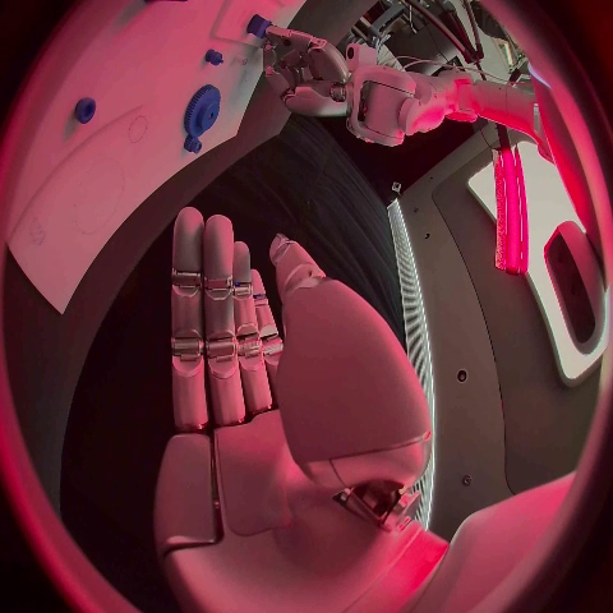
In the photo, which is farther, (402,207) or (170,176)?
(402,207)

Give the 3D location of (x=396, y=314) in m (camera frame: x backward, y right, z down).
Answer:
(-1.413, 0.855, 0.061)

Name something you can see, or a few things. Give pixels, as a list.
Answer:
- gear (201,114)

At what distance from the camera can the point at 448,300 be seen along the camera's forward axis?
1229 mm

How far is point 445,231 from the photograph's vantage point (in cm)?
145.3

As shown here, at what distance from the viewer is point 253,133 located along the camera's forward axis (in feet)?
1.254

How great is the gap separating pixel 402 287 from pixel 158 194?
6.616 feet

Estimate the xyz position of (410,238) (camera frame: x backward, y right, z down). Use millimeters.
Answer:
(-1882, 1396, -699)

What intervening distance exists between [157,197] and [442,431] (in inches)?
66.41

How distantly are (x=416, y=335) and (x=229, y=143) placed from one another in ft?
5.562

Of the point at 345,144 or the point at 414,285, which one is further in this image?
the point at 345,144

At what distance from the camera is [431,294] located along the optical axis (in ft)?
4.636

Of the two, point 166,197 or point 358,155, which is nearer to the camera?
point 166,197

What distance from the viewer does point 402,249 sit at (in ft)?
6.259

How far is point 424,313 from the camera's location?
1406 millimetres

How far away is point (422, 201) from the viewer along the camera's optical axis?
1.888m

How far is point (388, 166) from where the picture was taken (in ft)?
7.007

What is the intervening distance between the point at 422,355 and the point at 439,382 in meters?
0.247
